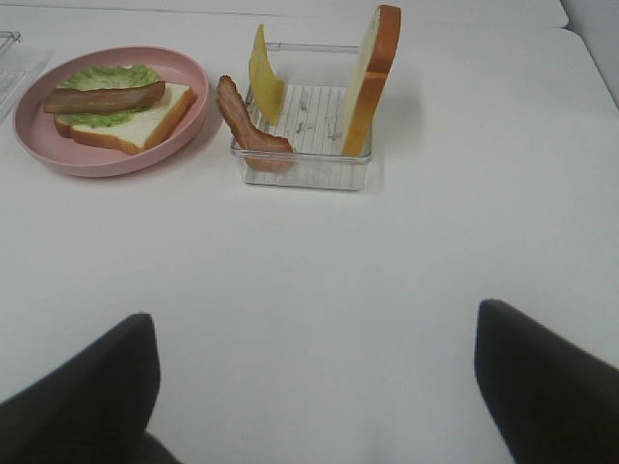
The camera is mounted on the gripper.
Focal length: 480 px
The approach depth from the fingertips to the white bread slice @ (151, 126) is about 16 in.
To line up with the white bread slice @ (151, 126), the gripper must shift left.
